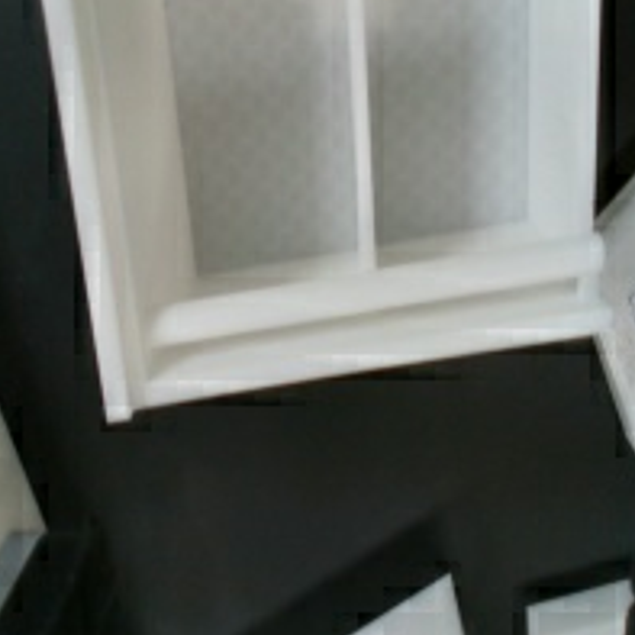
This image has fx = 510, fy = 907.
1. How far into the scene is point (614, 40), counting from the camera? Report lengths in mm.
about 172 millimetres
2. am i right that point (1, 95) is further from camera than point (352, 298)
yes
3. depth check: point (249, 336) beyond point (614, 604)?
no
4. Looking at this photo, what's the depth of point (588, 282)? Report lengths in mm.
about 134 millimetres
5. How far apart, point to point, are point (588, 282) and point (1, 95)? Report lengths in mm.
about 192 millimetres
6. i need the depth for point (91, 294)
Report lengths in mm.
about 129 millimetres
